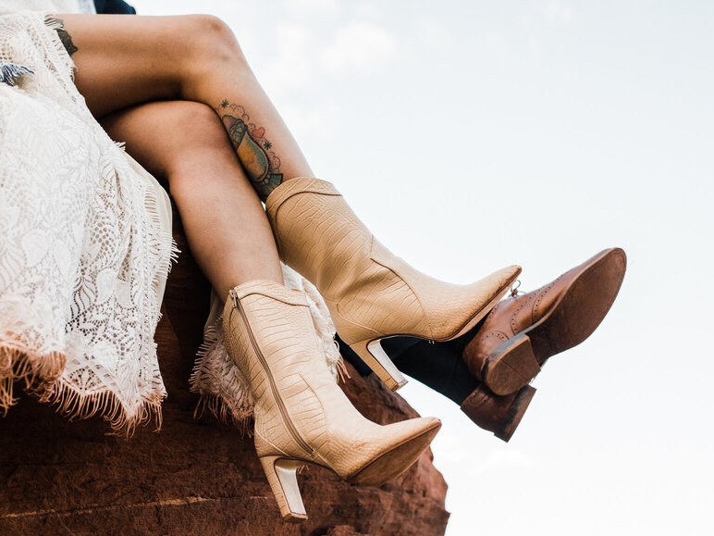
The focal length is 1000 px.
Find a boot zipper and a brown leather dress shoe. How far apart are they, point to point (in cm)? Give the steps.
Boot zipper: at (268, 373), depth ~ 118.3 cm
Brown leather dress shoe: at (544, 322), depth ~ 131.6 cm
Gap across the image ~ 35.1 cm
Depth gap = 131.6 - 118.3 = 13.3 cm
Distance = sqrt(gap across the image**2 + depth gap**2) = sqrt(35.1**2 + 13.3**2) = 37.5 cm
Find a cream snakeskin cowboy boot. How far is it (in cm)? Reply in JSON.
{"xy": [371, 276], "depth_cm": 129.2}
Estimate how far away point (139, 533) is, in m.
1.34
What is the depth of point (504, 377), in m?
1.32
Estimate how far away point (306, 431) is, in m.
1.14
